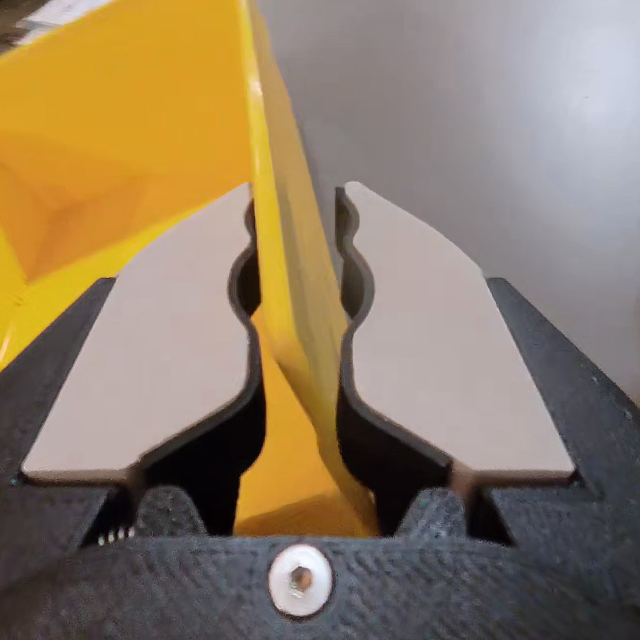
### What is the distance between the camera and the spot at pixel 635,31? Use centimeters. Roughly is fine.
It's roughly 25 centimeters from the lens.

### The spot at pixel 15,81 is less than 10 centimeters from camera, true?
no

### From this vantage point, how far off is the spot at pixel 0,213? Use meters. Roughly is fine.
Looks like 0.31 meters.

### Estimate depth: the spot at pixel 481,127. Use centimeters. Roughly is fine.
26 centimeters from the camera.

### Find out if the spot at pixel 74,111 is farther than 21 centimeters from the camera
yes

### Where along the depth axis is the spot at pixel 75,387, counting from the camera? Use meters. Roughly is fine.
I'd say 0.08 meters.

